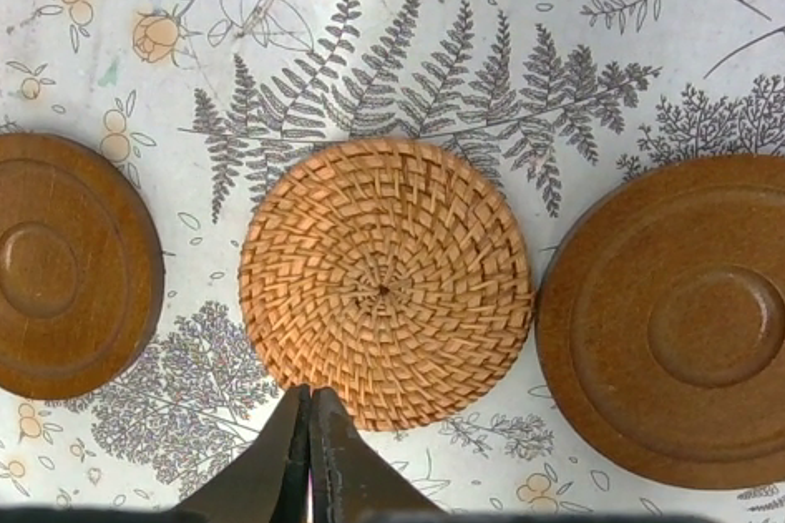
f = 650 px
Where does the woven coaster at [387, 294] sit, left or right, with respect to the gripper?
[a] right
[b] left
[a]
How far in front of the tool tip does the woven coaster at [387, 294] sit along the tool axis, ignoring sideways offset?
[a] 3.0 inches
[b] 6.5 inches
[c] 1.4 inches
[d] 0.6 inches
[a]
